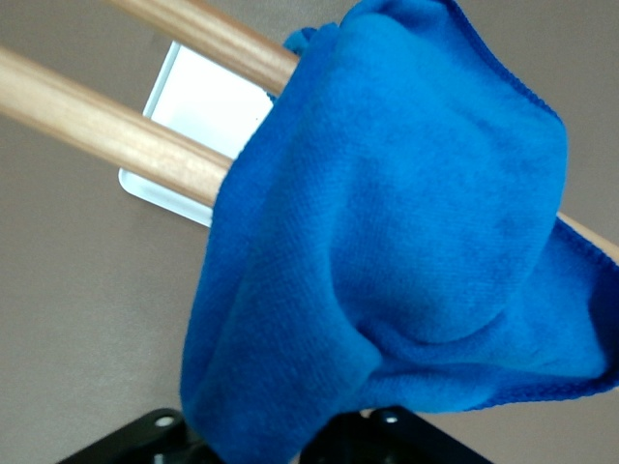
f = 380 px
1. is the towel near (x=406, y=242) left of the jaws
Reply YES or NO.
NO
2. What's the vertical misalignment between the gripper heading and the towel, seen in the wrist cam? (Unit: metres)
up 0.067m
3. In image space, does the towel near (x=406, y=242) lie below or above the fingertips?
above
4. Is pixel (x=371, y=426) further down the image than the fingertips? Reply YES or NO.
YES
